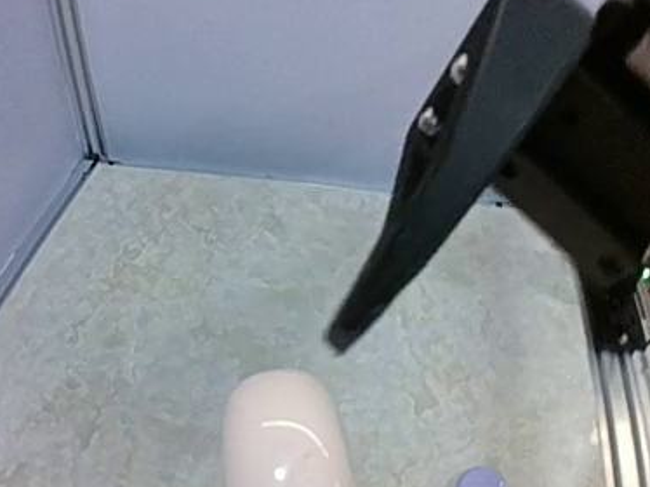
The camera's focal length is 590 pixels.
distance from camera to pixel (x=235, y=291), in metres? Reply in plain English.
Measured from the camera, pixel (x=235, y=291) is 0.687 m away.

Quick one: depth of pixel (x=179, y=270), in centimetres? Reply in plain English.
Along the camera's viewing axis, pixel (x=179, y=270) is 70.8 cm out.

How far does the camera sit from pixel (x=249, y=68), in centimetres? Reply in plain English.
The camera sees pixel (x=249, y=68) at a depth of 79.9 cm.

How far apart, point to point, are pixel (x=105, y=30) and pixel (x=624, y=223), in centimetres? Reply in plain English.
Measured in 3D, the distance from pixel (x=105, y=30) to pixel (x=624, y=223) is 81.3 cm.

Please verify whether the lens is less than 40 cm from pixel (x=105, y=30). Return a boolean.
False

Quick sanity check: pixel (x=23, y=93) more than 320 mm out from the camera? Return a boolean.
True

